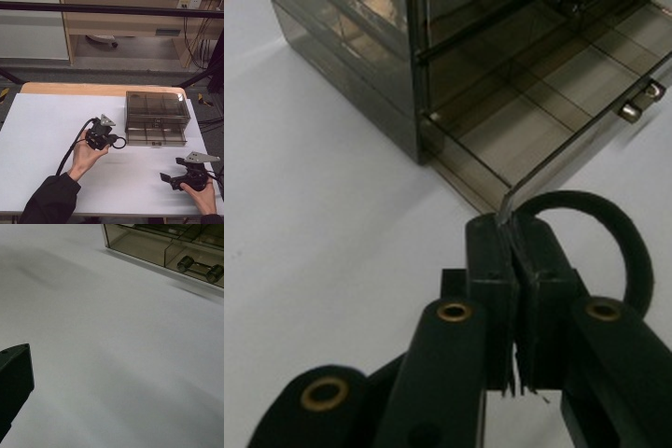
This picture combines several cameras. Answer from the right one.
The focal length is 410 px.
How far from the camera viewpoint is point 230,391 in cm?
17.0

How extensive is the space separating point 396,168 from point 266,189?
0.07 m

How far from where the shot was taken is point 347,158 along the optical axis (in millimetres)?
226

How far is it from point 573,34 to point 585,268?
0.538 feet

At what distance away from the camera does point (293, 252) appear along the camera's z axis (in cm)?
19.9

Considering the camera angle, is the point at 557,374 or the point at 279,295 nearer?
the point at 557,374

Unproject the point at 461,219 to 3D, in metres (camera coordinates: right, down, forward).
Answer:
(0.007, -0.002, 0.211)

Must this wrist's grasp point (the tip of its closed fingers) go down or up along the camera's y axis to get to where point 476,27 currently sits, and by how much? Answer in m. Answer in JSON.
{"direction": "up", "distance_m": 0.093}

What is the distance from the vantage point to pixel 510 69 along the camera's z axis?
229 millimetres

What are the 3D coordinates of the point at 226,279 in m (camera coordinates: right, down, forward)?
(-0.104, 0.026, 0.192)

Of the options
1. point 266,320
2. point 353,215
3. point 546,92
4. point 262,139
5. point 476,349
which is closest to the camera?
point 476,349

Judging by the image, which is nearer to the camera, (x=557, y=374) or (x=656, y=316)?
(x=557, y=374)

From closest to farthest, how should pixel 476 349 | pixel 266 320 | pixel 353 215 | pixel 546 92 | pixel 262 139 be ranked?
1. pixel 476 349
2. pixel 266 320
3. pixel 353 215
4. pixel 262 139
5. pixel 546 92

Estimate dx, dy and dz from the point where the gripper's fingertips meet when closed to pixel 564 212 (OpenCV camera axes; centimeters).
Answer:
(4.9, -1.4, 10.2)

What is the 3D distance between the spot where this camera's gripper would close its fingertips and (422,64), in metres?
0.09

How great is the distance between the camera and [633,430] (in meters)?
0.05

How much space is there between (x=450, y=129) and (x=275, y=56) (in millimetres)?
129

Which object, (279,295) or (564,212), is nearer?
(279,295)

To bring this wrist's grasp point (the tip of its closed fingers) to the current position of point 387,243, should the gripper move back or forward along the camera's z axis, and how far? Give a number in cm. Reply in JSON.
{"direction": "forward", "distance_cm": 9.0}

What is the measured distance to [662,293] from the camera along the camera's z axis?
0.638 feet

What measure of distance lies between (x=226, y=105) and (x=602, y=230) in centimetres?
22.6

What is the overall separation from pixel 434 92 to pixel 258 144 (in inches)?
4.31

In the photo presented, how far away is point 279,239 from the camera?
203 millimetres

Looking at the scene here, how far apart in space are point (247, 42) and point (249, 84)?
0.04 metres

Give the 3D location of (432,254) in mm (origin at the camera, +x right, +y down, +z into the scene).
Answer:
(-8, 15, 201)

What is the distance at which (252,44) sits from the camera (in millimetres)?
267

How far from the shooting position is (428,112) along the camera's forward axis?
194 mm
